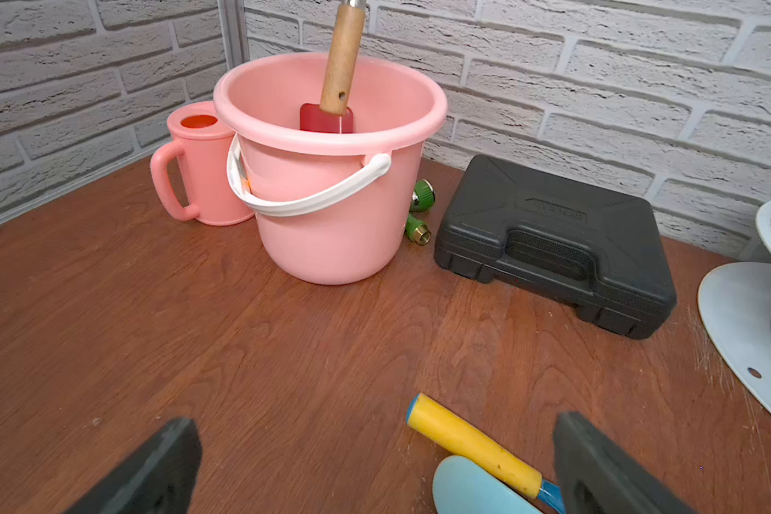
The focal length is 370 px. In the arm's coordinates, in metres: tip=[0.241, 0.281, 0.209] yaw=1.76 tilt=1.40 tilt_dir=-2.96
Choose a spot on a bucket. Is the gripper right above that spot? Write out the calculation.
Bucket: at (326, 187)
Spot straight below the gripper: below the picture
Error right in the picture ≈ -0.047 m
Error up in the picture ≈ 0.234 m
Picture right, in the arm's axes = (cos(yaw), sin(yaw)) = (cos(1.76), sin(1.76)) = (-0.188, 0.982)
Picture up, in the arm's axes = (-sin(yaw), cos(yaw)) = (-0.982, -0.188)
Move = error right × picture right + error up × picture up = -0.047 × (-0.188, 0.982) + 0.234 × (-0.982, -0.188) = (-0.221, -0.090) m
New position = tip + move = (0.241, 0.281) + (-0.221, -0.090) = (0.020, 0.191) m
Distance to move = √((-0.221)² + (-0.090)²) = 0.239 m
Lined up (within 0.02 m)? 0.239 ≥ 0.02, so no
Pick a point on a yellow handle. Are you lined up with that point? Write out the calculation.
Yellow handle: at (429, 416)
Spot straight below the gripper: below the picture
Error right in the picture ≈ 0.047 m
Error up in the picture ≈ 0.106 m
Picture right, in the arm's axes = (cos(yaw), sin(yaw)) = (cos(1.76), sin(1.76)) = (-0.188, 0.982)
Picture up, in the arm's axes = (-sin(yaw), cos(yaw)) = (-0.982, -0.188)
Move = error right × picture right + error up × picture up = 0.047 × (-0.188, 0.982) + 0.106 × (-0.982, -0.188) = (-0.113, 0.026) m
New position = tip + move = (0.241, 0.281) + (-0.113, 0.026) = (0.128, 0.307) m
Distance to move = √((-0.113)² + 0.026²) = 0.116 m
Lined up (within 0.02 m)? 0.116 ≥ 0.02, so no
